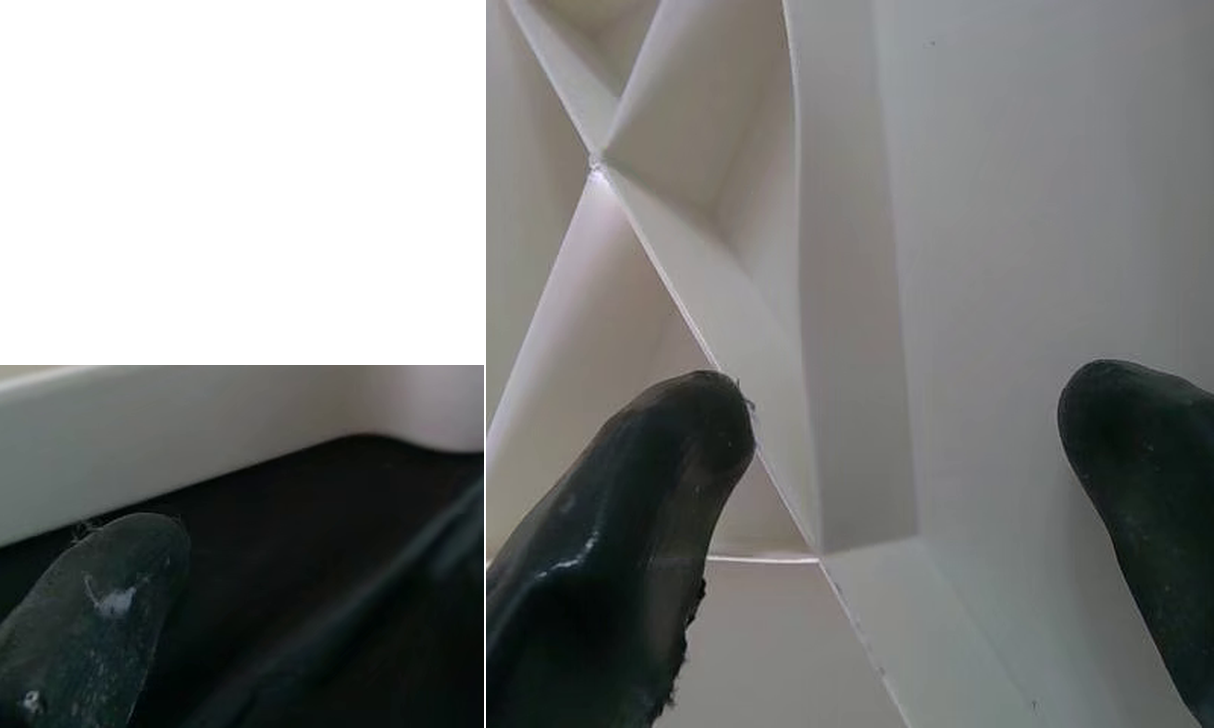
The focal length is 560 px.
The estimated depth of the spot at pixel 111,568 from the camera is 77 mm.
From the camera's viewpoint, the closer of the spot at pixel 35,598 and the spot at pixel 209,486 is the spot at pixel 35,598.
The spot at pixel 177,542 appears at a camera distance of 91 mm.
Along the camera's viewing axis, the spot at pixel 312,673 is 94 mm out.
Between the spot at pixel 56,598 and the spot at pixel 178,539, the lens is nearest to the spot at pixel 56,598.
